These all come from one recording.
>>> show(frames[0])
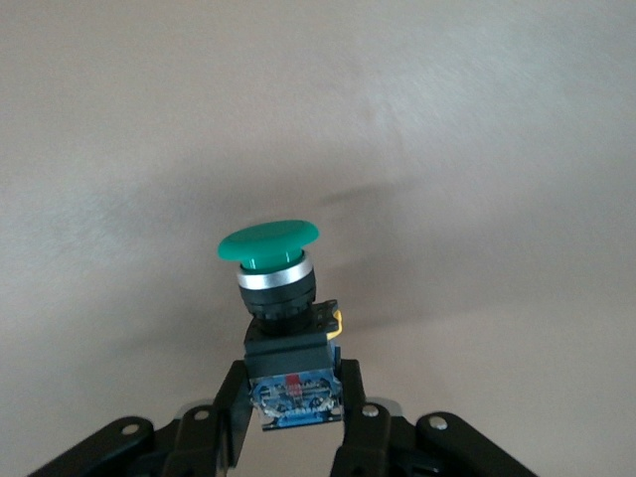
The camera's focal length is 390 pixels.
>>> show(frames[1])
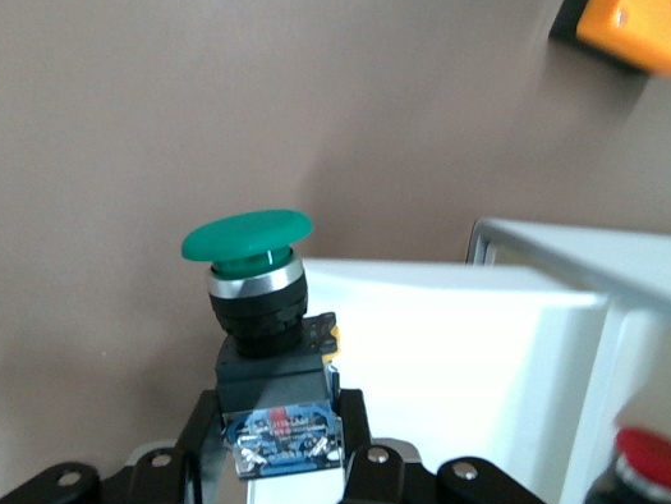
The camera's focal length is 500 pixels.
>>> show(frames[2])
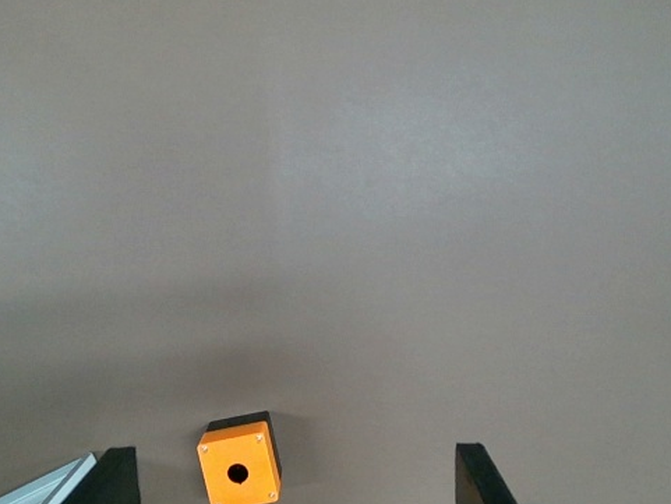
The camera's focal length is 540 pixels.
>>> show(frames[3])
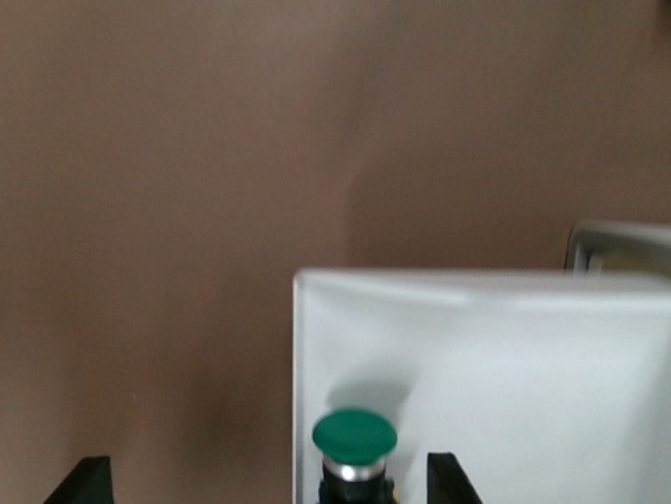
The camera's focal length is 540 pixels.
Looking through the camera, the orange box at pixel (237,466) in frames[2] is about 56.9 cm away.
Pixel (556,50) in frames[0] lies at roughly 17.4 cm from the camera.
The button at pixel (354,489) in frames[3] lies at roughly 22.1 cm from the camera.
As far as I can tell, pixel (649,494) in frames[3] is 27.9 cm from the camera.
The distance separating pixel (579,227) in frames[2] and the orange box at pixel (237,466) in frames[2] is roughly 45.8 cm.
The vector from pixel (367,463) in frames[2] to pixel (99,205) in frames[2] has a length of 42.3 cm.
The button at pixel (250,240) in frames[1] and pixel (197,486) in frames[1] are 6.4 cm apart.
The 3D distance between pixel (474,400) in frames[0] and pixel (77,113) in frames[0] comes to 26.3 cm.
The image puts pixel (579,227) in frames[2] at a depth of 60.5 cm.
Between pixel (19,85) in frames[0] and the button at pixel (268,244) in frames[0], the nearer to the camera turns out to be the button at pixel (268,244) in frames[0].
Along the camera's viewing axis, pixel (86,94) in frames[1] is 30.6 cm out.
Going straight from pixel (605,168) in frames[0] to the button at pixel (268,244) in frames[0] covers 16.9 cm.
